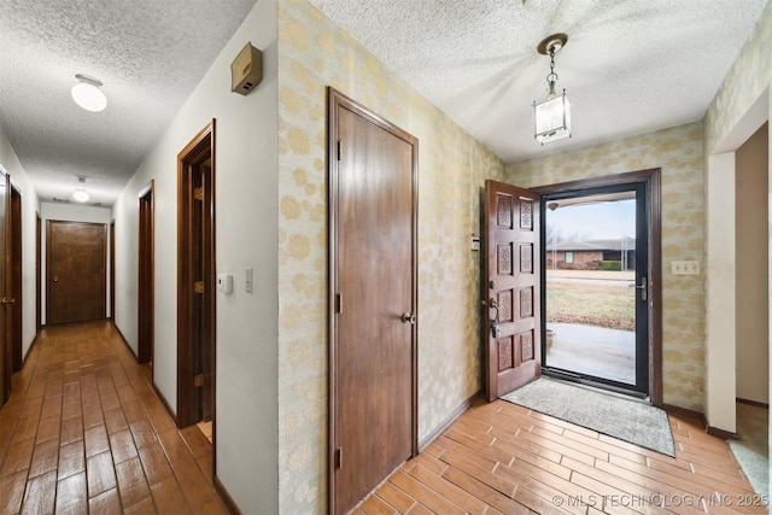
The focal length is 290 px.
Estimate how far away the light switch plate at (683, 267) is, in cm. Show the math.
Edge pixels: (671, 267), (700, 267)
Physical size ≈ 24.5 cm
Size in the image = 700 - 671 = 29 px
Depth = focal length · physical size / size in the image = 290 · 24.5 / 29 = 245.0 cm
